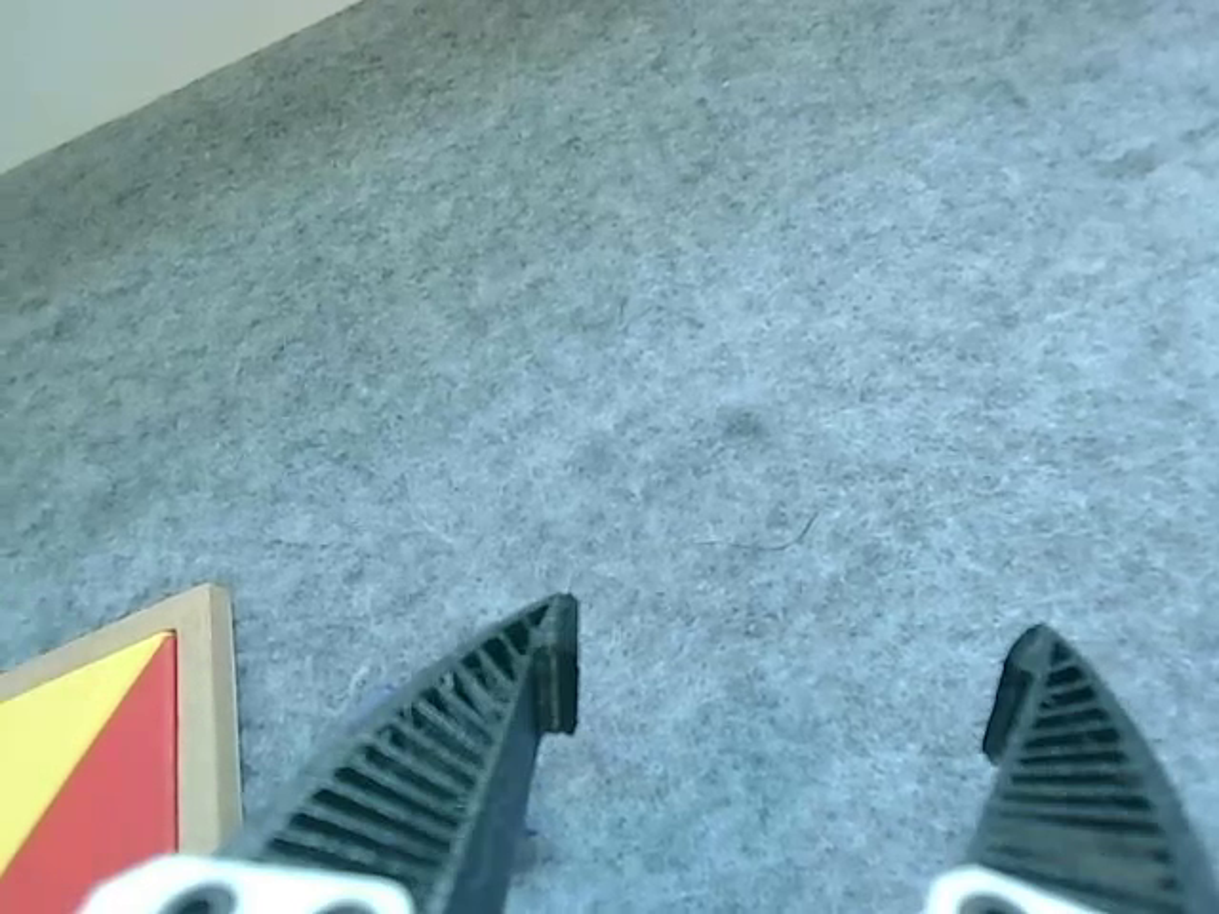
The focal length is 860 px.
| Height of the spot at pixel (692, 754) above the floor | 0.000 meters. |
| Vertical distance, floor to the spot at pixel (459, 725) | 0.086 meters. |
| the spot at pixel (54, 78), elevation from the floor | 0.026 meters. |
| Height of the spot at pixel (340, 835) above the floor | 0.097 meters. |
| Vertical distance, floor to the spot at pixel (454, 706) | 0.085 meters. |
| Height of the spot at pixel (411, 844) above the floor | 0.095 meters. |
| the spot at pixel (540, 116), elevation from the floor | 0.000 meters. |
